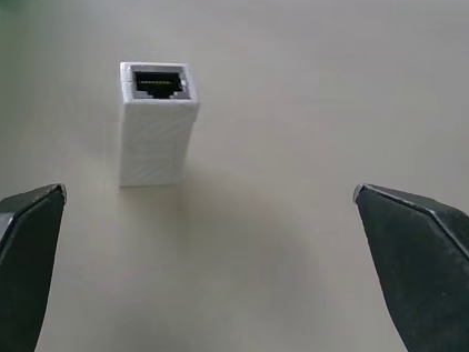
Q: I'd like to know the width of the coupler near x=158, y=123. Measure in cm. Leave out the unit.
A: 2.0
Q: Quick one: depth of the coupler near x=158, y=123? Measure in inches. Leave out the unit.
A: 4.7
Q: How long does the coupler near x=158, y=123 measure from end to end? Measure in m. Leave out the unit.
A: 0.036
